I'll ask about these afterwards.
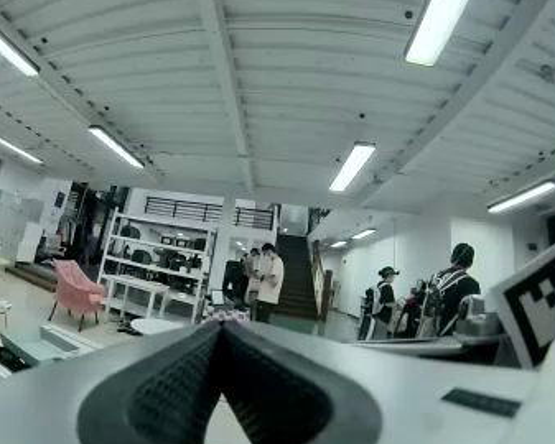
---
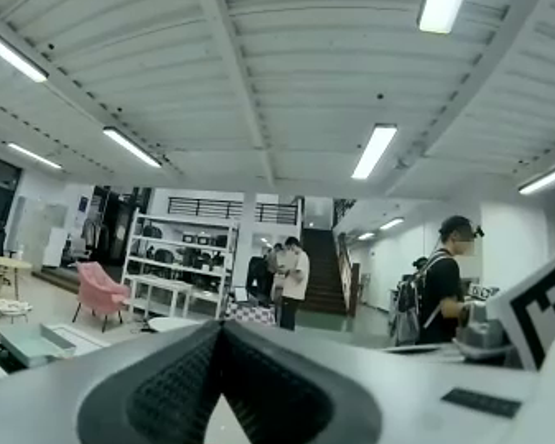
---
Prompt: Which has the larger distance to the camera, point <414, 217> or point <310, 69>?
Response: Point <414, 217>

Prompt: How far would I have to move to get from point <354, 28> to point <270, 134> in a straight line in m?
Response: About 1.69 metres

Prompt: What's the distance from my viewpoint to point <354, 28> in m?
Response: About 1.53 metres

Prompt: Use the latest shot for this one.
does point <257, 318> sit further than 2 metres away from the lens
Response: Yes

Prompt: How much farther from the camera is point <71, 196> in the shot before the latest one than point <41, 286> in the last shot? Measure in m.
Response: 0.98 metres

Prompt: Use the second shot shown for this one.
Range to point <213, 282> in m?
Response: About 4.27 metres

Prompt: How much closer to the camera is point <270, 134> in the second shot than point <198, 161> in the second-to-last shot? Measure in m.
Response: 0.77 metres

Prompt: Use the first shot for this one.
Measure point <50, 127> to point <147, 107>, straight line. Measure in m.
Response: About 2.13 metres

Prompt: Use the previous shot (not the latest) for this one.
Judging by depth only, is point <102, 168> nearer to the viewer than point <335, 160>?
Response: No

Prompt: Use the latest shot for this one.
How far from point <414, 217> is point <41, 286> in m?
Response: About 8.02 metres

